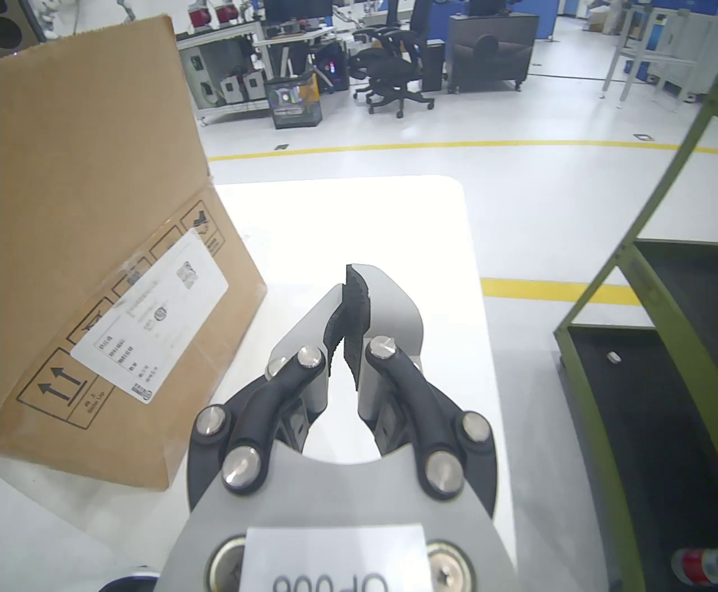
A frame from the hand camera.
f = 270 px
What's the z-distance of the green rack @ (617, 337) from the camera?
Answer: Maybe 29.4 in.
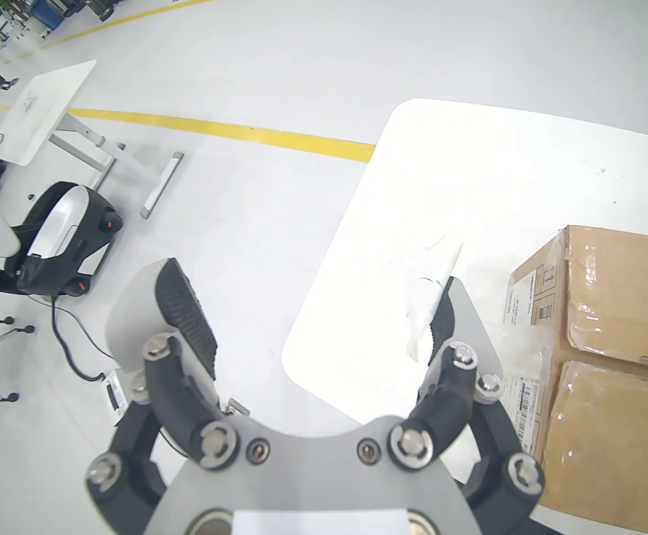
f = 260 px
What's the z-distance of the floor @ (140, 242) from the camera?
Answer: Maybe 60.3 in.
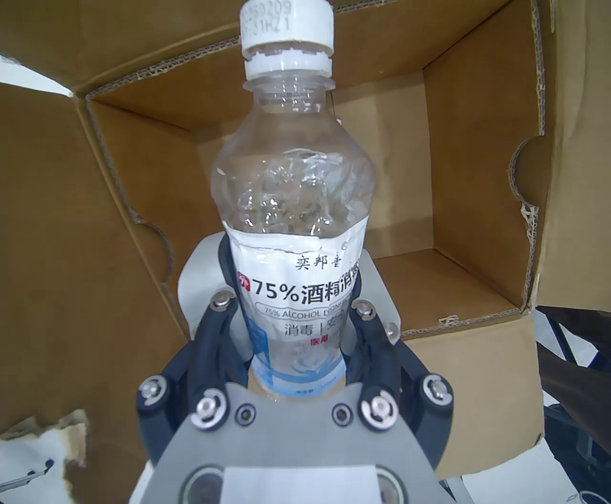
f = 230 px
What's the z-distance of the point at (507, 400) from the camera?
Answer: Maybe 7.0 in.
